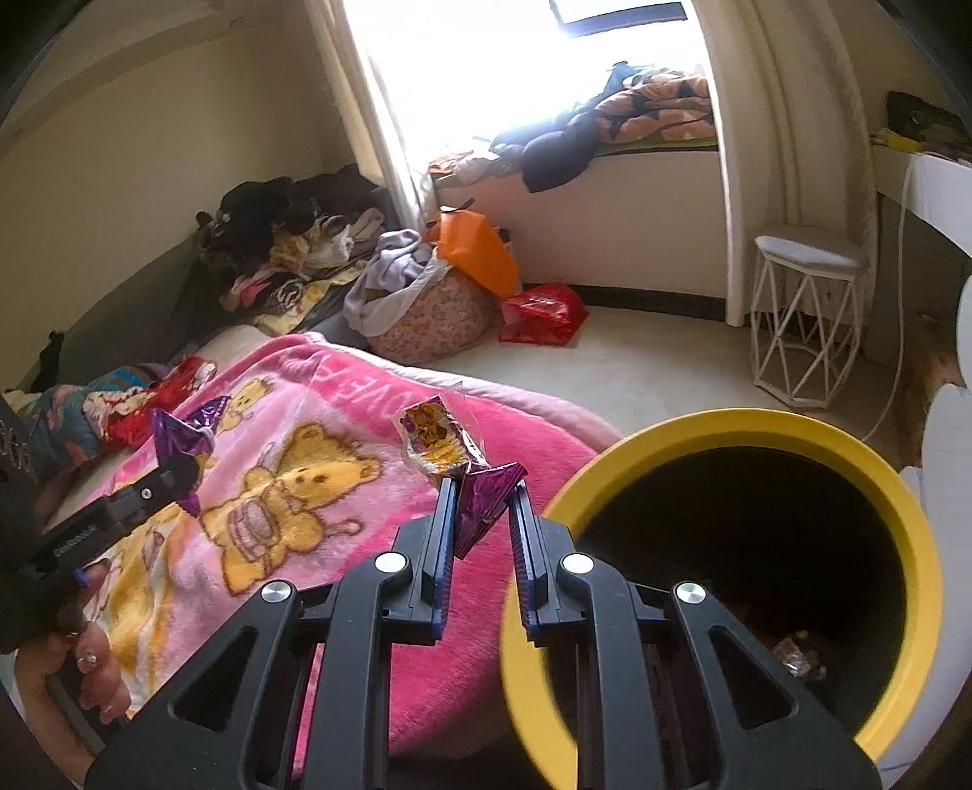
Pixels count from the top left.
**pos of the purple wrapper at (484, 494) relative to cam, x right, y down, z forward, in m**
(0.000, 0.030, 0.115)

